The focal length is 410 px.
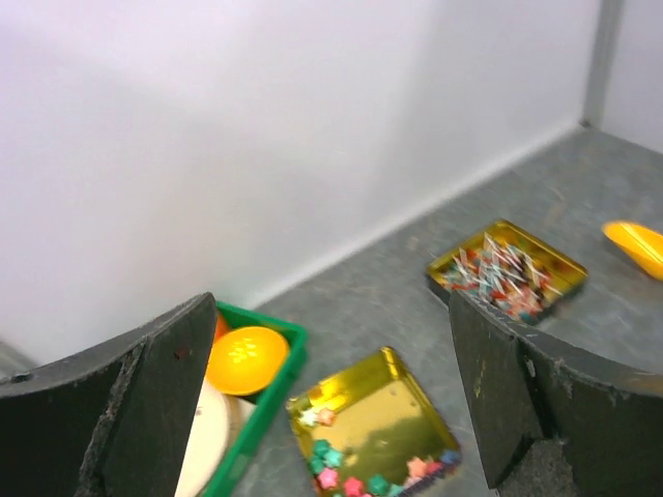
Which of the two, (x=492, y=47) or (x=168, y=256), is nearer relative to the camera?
(x=168, y=256)

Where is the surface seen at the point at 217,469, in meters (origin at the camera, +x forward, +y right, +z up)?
(0.513, -0.154, -0.280)

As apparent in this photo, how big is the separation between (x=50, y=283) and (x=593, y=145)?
40.10 inches

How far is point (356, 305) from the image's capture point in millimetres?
702

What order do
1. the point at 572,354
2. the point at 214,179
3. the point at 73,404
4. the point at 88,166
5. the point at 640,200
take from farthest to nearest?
the point at 640,200
the point at 214,179
the point at 88,166
the point at 572,354
the point at 73,404

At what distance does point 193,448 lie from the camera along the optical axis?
547 mm

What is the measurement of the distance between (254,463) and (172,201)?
0.395 meters

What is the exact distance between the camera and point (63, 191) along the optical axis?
538 millimetres

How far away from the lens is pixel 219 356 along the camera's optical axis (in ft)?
2.024

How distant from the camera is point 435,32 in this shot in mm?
649

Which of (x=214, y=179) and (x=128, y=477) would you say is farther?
(x=214, y=179)

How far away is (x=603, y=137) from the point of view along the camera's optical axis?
842 millimetres

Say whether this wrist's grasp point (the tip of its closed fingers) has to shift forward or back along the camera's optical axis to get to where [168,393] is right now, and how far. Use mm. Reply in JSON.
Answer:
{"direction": "back", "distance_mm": 44}

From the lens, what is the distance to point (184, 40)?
50.8cm

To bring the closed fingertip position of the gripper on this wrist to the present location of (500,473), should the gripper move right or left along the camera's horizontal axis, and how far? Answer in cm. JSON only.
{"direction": "right", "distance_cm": 4.4}

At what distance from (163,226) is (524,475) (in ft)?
2.053

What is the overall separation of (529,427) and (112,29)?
0.573m

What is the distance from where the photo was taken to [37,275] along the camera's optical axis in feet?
1.911

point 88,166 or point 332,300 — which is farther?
point 332,300

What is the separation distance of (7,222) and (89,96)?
0.202 metres

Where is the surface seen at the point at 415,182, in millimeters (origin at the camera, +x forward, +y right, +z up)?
(800, 154, 132)

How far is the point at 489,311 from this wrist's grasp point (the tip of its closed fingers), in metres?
0.055

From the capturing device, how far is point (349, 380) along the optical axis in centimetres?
57.5

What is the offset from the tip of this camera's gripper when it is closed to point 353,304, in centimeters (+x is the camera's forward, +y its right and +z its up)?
(55.4, 3.0, -7.6)

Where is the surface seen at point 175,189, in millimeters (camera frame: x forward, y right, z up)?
(604, -242, 90)

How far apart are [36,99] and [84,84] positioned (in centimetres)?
5.5

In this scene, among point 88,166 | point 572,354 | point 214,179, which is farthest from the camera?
point 214,179
